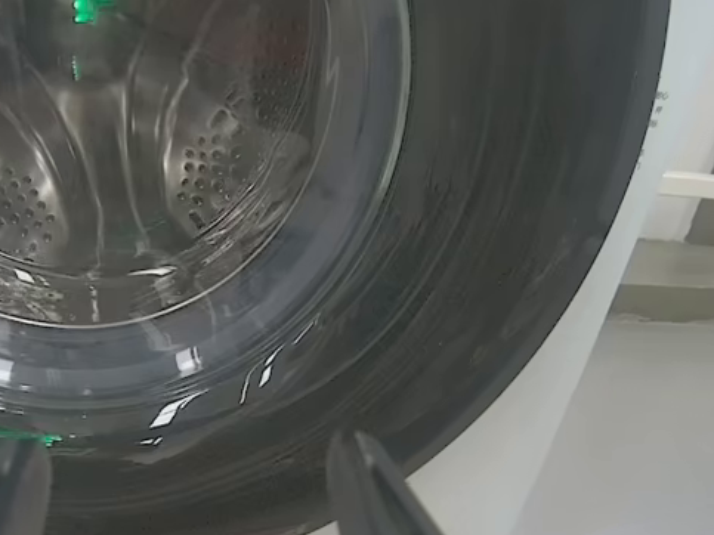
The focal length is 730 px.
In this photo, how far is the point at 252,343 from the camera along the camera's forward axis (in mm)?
380

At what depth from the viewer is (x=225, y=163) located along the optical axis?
1.161ft

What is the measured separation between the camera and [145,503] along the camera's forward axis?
35.0 centimetres

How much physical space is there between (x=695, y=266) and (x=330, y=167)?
1.375 meters

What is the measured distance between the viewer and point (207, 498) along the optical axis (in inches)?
13.99

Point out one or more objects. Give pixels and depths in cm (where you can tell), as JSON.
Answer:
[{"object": "perforated steel drum", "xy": [71, 164]}, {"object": "washing machine door", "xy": [498, 194], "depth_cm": 33.1}]

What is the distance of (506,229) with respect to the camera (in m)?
0.337

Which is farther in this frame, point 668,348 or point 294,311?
point 668,348

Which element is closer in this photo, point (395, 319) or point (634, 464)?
point (395, 319)

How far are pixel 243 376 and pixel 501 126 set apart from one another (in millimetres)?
169

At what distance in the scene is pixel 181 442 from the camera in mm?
357

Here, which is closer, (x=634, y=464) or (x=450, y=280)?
(x=450, y=280)

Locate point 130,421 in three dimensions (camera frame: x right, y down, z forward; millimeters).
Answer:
(-116, 81, 361)

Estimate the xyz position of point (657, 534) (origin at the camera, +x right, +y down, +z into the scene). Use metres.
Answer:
(0.324, 0.295, 0.857)

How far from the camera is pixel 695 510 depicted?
91.4cm

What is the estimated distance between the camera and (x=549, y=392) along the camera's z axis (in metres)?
0.435

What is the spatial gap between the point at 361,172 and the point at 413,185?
0.095 ft

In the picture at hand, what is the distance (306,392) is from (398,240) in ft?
0.286
